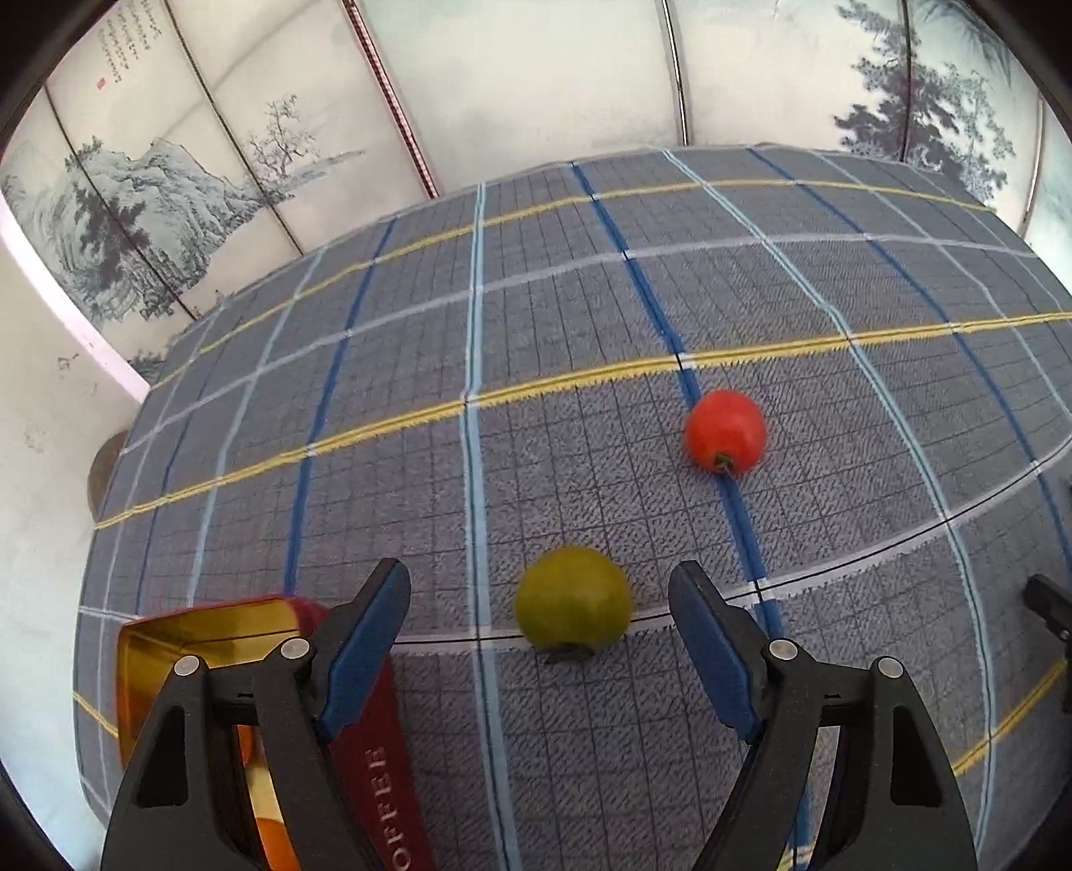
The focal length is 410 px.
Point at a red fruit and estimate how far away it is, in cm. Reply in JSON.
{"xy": [725, 430], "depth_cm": 13.7}
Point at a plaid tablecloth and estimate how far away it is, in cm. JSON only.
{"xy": [603, 302], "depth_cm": 22.4}
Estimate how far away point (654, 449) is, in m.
0.167
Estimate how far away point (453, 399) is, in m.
0.209
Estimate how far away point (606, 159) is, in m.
0.361
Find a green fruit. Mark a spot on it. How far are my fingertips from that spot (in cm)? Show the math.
Where the fingertips would meet: pixel (537, 561), depth ≈ 13.1 cm
Green fruit: pixel (572, 597), depth ≈ 11.4 cm
Ahead = object depth − fingertip depth = 11.4 − 13.1 = -1.7 cm
Right of the fingertips ≈ 1.0 cm
Down from the fingertips ≈ 0.7 cm
Straight-line distance = √(ahead² + right² + down²) = √((-1.7)² + 1.0² + 0.7²) = 2.1 cm
